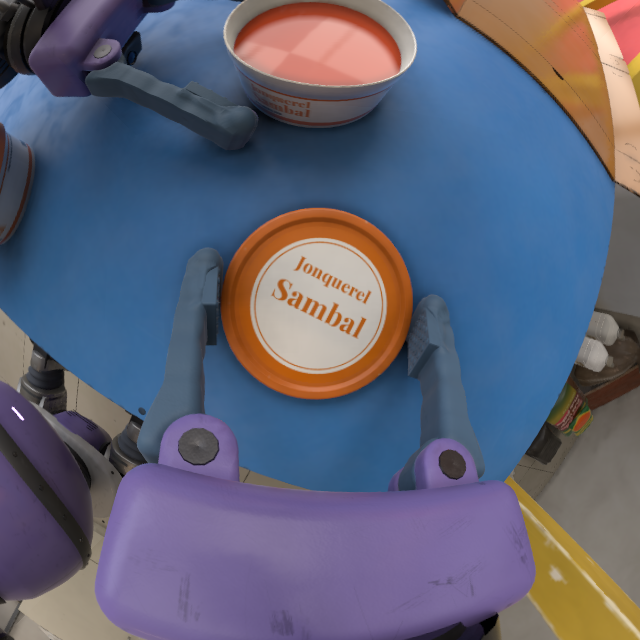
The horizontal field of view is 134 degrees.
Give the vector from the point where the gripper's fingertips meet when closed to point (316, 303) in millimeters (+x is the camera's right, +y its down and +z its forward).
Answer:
(-3, 5, -3)

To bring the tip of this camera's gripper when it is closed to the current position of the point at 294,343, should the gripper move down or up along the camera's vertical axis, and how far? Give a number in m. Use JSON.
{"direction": "down", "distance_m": 0.025}

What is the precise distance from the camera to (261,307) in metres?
0.130

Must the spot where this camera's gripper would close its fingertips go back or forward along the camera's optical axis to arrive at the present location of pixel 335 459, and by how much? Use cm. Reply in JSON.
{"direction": "forward", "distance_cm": 2.5}

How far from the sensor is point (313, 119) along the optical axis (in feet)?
0.364

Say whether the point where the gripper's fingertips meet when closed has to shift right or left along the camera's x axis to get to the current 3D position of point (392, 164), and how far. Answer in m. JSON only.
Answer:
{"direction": "right", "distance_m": 0.039}

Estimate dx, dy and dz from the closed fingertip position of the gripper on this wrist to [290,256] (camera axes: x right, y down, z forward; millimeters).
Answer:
(-15, -17, -8)

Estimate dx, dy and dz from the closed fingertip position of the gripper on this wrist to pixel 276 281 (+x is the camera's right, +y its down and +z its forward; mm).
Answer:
(-22, -5, -7)

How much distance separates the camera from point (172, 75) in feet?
0.341

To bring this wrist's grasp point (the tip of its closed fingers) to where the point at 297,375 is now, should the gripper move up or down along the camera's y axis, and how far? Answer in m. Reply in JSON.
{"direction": "down", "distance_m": 0.042}

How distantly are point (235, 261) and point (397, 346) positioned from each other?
93 mm

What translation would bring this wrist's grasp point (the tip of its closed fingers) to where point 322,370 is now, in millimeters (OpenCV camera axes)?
(0, 39, 4)

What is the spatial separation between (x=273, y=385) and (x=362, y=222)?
0.305ft

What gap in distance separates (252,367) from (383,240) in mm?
91

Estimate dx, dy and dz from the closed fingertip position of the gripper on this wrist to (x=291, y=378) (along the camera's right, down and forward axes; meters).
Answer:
(-0.016, 0.043, 0.003)

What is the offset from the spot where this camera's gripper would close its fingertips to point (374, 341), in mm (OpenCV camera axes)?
(27, 24, 4)

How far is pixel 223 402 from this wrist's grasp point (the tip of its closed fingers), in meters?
0.083

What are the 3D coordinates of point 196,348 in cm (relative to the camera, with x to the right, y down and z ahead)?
(-3.8, 0.9, 7.7)

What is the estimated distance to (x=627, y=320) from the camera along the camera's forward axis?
31.12 inches

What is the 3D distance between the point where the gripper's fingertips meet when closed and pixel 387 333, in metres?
0.040
